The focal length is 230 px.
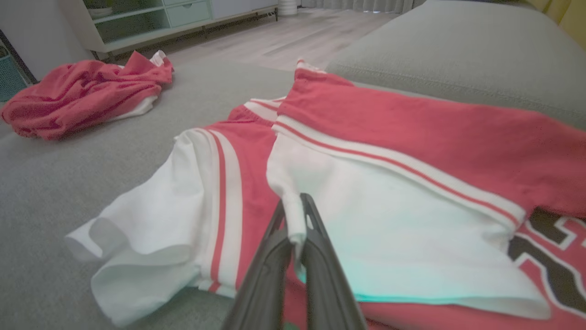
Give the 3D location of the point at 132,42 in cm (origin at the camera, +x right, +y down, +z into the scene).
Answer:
(-118.5, -104.0, 161.2)

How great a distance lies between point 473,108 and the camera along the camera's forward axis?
0.132 m

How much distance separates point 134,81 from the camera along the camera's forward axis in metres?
0.274

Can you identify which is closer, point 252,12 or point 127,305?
point 127,305

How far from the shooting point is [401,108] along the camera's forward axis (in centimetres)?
16.6

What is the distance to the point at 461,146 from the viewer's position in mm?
133

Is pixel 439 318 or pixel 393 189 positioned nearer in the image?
pixel 439 318

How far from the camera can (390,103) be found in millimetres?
173

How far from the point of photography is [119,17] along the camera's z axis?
1.506 metres

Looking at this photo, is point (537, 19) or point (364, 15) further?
point (364, 15)

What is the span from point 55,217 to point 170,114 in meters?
0.142

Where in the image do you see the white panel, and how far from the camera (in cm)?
[389,201], 12.7 cm

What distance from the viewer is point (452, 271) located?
97 mm

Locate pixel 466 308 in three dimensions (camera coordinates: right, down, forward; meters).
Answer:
(0.071, 0.052, 0.090)

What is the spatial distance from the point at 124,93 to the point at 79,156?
0.278 feet

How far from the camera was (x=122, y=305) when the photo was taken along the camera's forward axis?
0.326ft

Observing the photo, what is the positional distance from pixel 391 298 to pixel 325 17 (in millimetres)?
3384

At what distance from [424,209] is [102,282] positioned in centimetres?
16.1
